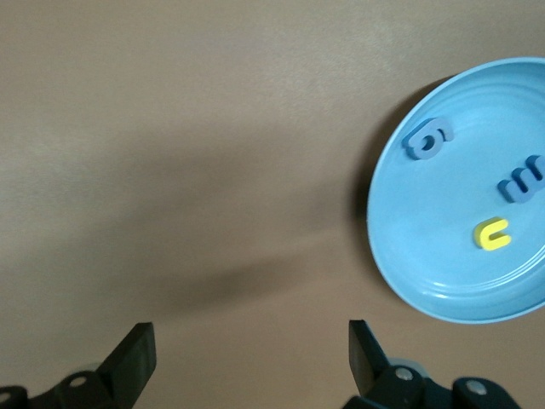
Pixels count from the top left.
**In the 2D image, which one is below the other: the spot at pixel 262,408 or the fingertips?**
The spot at pixel 262,408.

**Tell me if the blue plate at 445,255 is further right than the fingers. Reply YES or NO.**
YES.

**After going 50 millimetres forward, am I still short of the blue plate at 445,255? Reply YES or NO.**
YES.

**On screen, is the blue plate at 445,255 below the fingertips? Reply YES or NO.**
NO.

